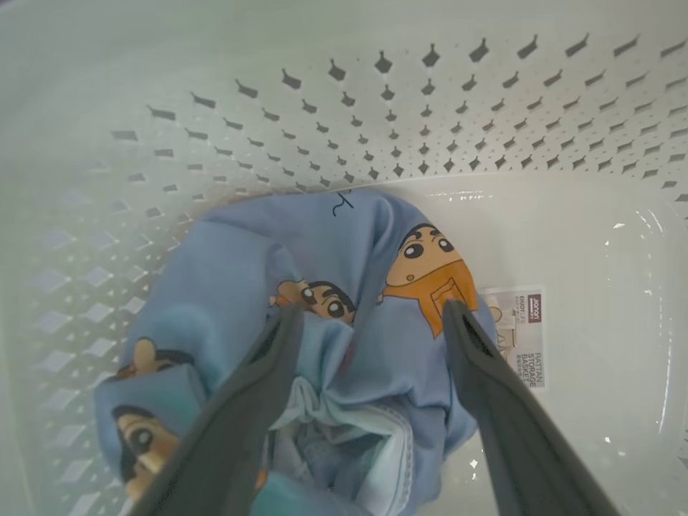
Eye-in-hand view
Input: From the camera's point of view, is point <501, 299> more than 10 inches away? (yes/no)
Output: No
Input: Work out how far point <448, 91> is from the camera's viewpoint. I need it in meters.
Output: Around 0.092 meters
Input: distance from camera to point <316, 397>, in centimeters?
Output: Around 12.5 centimeters
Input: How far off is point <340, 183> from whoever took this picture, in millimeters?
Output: Around 153 millimeters
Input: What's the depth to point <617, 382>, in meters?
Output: Around 0.165 meters
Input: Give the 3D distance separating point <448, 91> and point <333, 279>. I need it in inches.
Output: Around 3.4 inches
